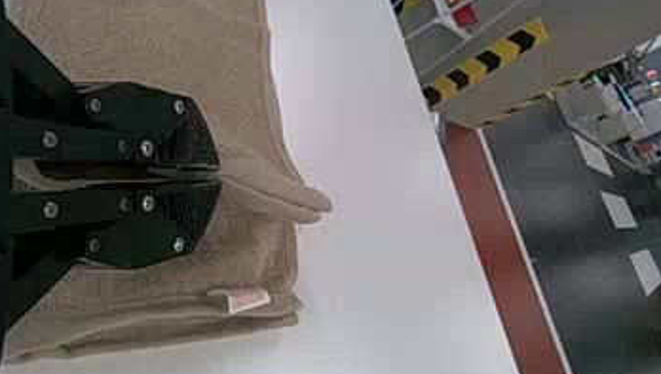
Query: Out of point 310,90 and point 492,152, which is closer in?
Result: Point 310,90.
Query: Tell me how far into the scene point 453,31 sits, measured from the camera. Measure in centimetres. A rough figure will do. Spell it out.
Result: Two hundred twenty-six centimetres.
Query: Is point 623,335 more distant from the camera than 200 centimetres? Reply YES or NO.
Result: YES.
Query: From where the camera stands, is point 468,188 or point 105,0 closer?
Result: Point 105,0.
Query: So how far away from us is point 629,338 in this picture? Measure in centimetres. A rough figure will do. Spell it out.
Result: Three hundred eighty-three centimetres.
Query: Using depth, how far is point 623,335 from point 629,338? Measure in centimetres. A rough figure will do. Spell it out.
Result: Fifteen centimetres.
